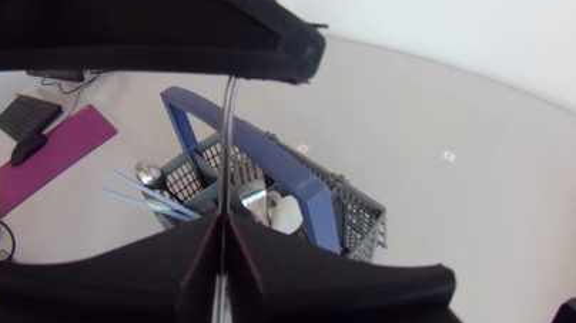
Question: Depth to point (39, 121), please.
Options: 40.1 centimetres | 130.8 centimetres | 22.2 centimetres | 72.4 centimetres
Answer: 72.4 centimetres

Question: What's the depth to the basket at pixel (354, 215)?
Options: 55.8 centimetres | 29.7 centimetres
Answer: 29.7 centimetres

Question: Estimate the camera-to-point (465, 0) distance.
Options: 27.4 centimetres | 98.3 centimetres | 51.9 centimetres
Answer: 51.9 centimetres

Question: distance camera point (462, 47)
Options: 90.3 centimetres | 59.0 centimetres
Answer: 59.0 centimetres

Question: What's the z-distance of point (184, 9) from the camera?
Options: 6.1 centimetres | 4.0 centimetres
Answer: 6.1 centimetres

